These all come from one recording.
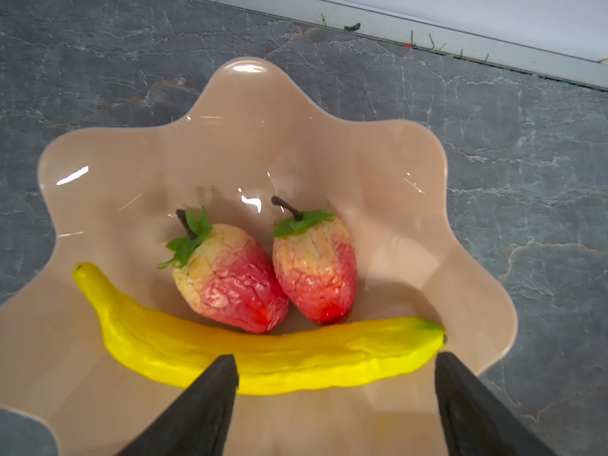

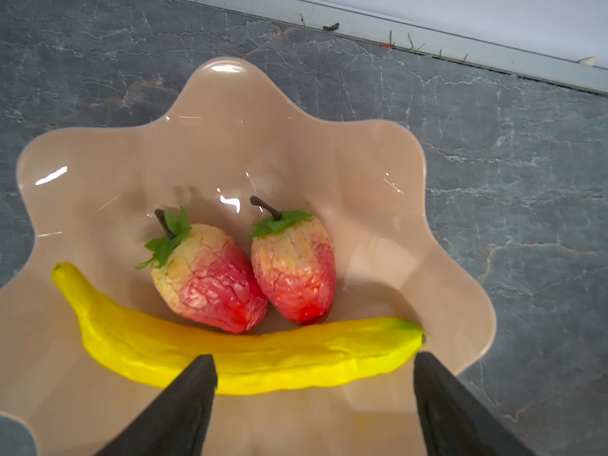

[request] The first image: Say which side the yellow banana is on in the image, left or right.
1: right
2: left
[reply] 2: left
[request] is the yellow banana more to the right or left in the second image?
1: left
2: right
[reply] 1: left
